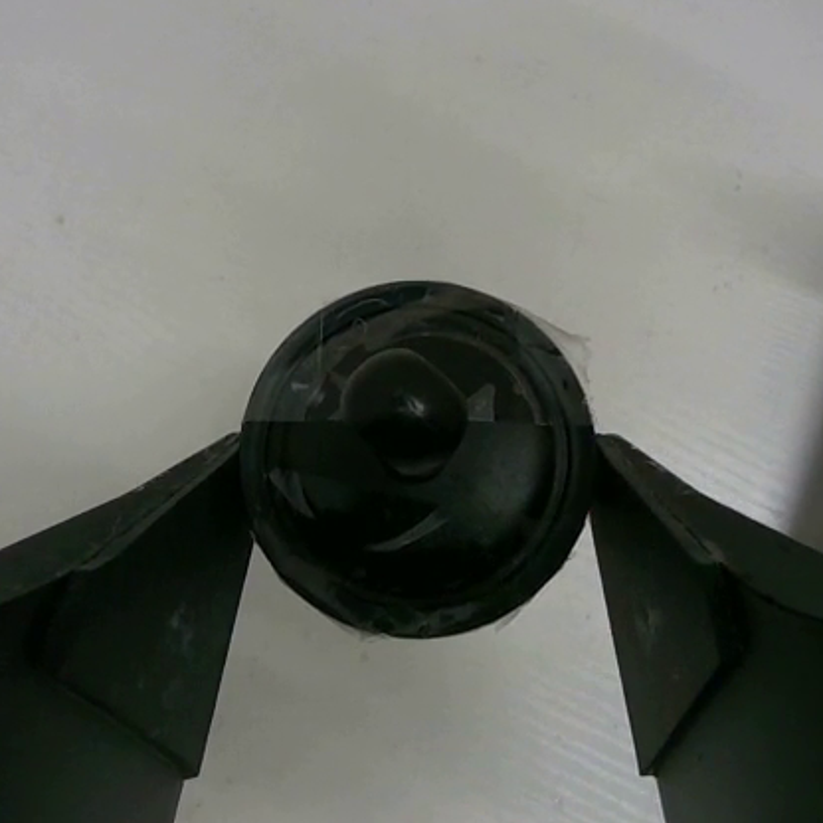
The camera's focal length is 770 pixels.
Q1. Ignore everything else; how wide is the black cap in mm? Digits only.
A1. 60

